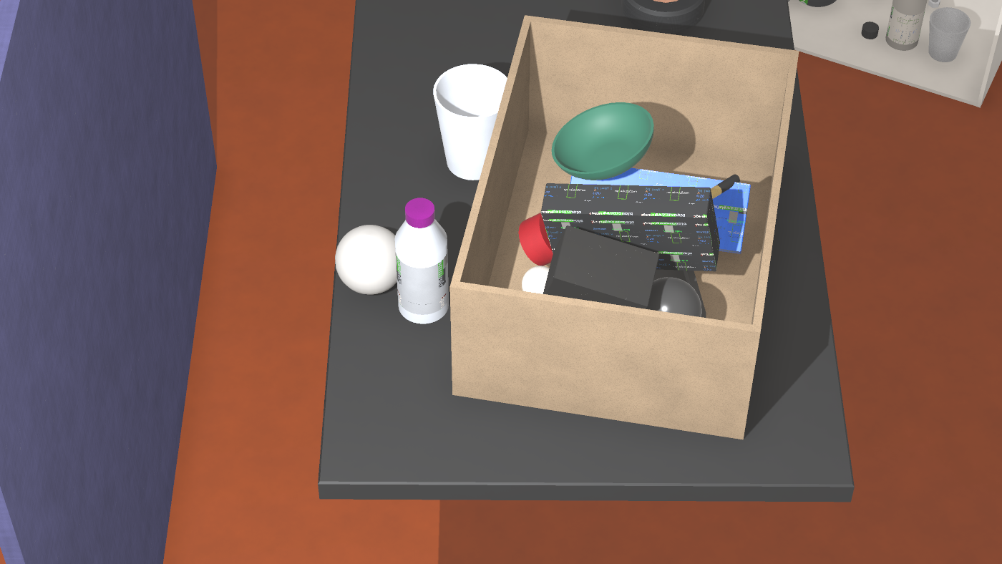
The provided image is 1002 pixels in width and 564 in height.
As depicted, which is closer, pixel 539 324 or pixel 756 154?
pixel 539 324

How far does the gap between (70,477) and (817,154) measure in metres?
1.647

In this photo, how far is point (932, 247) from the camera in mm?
3331

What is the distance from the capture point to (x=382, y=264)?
82.04 inches

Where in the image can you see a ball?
(367, 259)

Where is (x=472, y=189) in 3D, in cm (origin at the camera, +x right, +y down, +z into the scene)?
(-3.2, -10.4, 223.7)

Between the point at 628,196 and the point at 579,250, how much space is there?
0.080 metres

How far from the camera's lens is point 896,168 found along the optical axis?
3451 millimetres

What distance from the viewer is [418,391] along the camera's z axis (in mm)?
2048

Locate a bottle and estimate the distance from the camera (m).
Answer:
[421,264], 2.036 m

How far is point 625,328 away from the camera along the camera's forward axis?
75.35 inches

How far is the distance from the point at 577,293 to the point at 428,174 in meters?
0.353

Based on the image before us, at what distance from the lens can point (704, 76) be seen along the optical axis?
2.181 m

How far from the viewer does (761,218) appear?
2205 mm

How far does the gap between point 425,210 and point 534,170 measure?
0.273 m

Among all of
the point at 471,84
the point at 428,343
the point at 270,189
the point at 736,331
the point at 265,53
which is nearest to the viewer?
the point at 736,331

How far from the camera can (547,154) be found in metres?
2.270

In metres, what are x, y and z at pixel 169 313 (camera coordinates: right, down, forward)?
(-0.493, 0.047, 2.965)

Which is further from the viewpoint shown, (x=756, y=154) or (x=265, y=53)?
(x=265, y=53)
